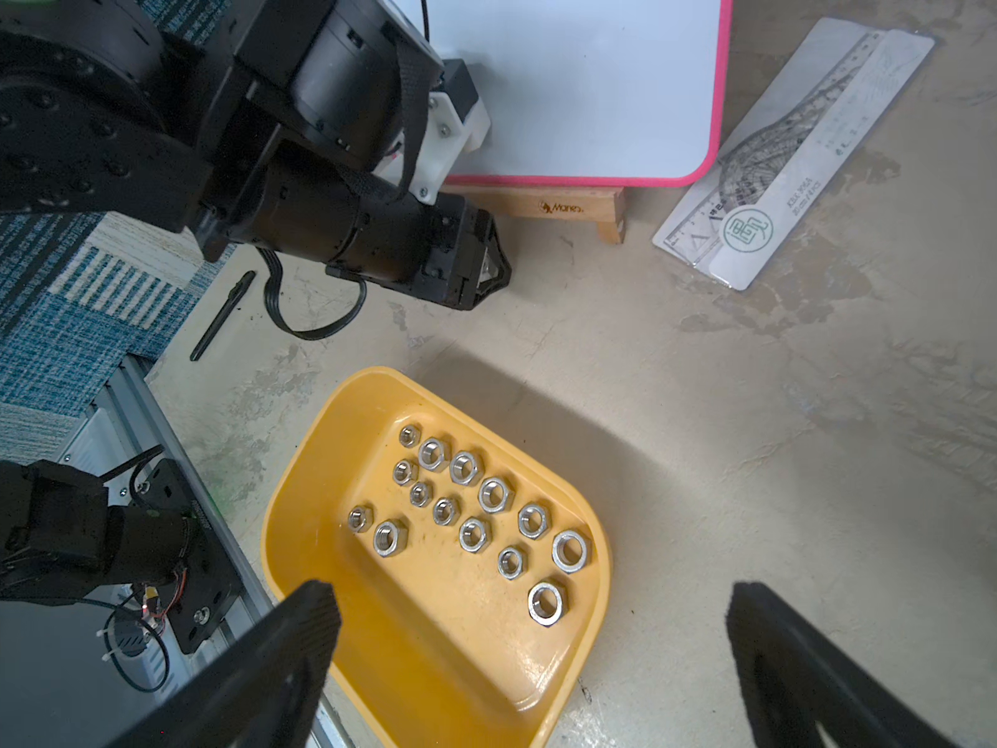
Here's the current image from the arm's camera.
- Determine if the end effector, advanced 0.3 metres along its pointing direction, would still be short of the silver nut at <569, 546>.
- No
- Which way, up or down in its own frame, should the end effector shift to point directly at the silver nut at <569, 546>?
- Down
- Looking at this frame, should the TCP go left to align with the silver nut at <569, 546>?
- No
